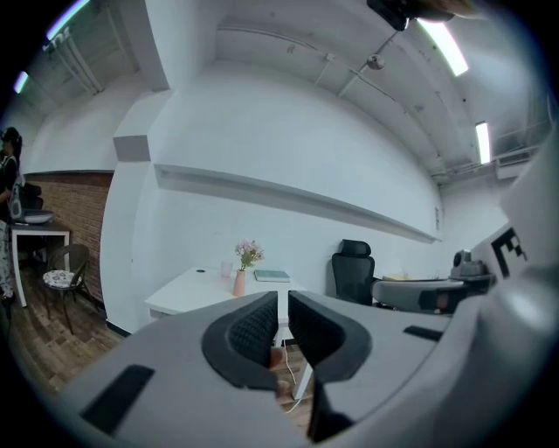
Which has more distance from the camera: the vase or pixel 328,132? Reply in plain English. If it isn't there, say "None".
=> Pixel 328,132, by depth.
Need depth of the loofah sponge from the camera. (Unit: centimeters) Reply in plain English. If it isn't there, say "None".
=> None
